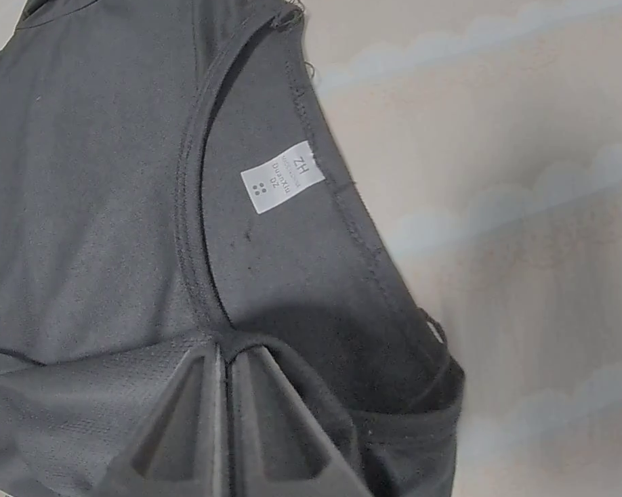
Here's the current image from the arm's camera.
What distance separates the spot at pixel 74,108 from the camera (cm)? Approx. 17.1 cm.
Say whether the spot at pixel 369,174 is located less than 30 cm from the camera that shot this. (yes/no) Yes.
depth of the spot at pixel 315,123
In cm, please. Approx. 14.5 cm.
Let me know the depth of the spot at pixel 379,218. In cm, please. Approx. 13.9 cm.
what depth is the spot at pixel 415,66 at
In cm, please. Approx. 14.4 cm.
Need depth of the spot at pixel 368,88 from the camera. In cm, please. Approx. 14.6 cm.
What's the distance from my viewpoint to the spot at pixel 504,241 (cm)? Approx. 13.0 cm.
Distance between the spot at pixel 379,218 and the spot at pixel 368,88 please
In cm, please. Approx. 5.8 cm.
